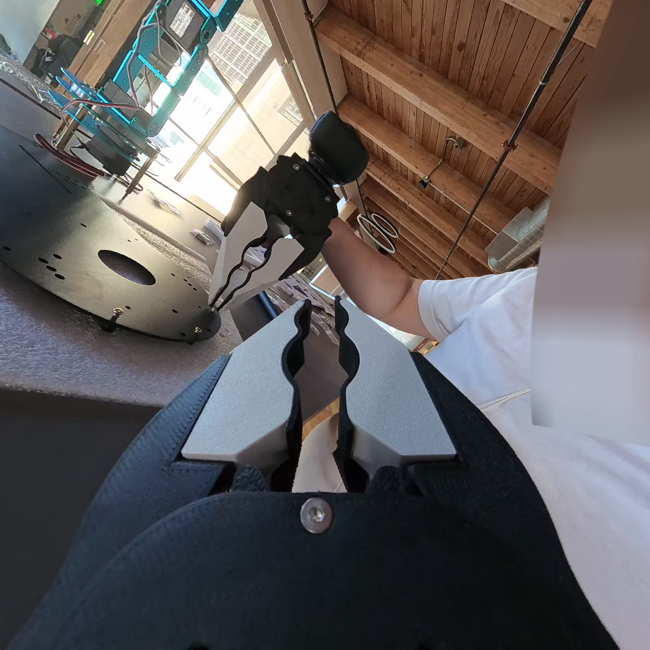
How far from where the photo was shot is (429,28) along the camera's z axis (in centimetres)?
259.4

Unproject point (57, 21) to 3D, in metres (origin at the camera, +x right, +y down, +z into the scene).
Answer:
(-2.439, -2.773, 2.489)

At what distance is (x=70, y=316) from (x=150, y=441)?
0.408ft

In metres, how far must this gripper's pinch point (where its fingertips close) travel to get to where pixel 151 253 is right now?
0.207

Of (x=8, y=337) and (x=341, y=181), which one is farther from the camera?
(x=341, y=181)

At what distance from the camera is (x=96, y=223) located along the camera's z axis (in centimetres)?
23.0

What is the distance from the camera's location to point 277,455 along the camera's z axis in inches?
2.81

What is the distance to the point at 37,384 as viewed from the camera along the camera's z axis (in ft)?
0.355

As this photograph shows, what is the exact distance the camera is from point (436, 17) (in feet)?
8.076

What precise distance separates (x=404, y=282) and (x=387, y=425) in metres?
0.383

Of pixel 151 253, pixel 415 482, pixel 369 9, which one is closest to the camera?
pixel 415 482

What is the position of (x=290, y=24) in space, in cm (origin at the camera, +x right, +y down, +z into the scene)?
(-40.3, -348.4, 316.5)

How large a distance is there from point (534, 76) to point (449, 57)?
0.881 meters

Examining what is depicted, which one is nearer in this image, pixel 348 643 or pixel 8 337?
pixel 348 643

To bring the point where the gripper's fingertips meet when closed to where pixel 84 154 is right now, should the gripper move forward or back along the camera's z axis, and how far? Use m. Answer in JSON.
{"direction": "forward", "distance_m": 0.222}

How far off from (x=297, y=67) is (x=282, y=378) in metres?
4.899

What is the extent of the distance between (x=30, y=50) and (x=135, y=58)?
392.2cm

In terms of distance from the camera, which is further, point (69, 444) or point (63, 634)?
point (69, 444)

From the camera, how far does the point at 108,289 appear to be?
0.171 meters

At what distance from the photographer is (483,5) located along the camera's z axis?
212.0cm

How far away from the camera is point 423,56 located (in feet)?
9.410

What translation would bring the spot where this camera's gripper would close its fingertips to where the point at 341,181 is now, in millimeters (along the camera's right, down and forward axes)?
(13, -98, 61)

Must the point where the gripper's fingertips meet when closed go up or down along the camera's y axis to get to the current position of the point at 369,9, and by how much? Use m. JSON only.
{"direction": "up", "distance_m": 3.365}

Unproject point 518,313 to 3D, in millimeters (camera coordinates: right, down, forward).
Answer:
(201, -12, 284)

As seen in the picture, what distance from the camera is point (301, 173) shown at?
25.7cm

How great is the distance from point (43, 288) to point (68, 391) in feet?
0.196

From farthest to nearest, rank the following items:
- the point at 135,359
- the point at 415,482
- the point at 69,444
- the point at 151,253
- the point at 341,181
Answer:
the point at 151,253 > the point at 341,181 > the point at 135,359 > the point at 69,444 > the point at 415,482
